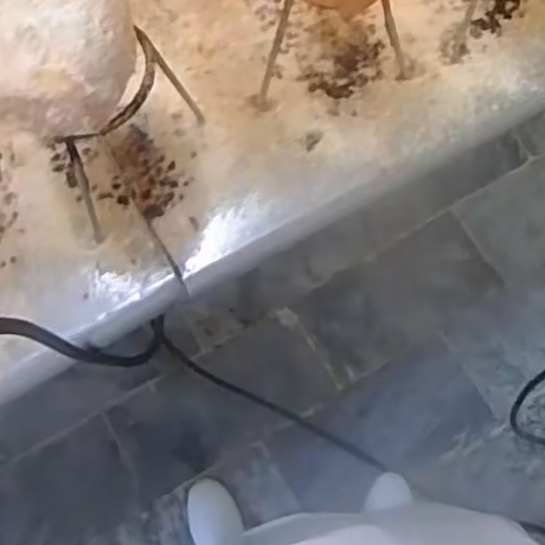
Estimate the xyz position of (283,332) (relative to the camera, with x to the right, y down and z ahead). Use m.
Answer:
(0.024, 0.121, 1.444)

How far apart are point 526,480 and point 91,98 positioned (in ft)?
3.76

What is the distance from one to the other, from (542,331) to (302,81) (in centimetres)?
101.4

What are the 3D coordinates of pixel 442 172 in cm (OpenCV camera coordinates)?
(36.7, -21.6, 149.7)

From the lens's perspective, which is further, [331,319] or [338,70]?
[331,319]

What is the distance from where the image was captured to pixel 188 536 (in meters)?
1.36

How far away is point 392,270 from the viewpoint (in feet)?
4.82

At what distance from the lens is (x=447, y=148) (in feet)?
2.32

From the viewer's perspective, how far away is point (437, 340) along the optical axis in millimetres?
1469

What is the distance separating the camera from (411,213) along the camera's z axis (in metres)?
1.49

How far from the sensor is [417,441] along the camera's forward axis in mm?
1430

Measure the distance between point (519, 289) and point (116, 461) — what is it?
0.91m

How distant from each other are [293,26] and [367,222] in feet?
2.51

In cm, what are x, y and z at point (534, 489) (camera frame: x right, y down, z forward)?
(49.9, 41.2, 133.1)

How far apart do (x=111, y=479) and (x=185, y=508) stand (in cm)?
15.7

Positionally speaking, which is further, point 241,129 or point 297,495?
point 297,495

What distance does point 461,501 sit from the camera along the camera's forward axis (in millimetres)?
1311

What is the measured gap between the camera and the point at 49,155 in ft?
2.34

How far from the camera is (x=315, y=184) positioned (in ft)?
2.32

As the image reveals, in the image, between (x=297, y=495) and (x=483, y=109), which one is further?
(x=297, y=495)

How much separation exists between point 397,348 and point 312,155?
0.82 m
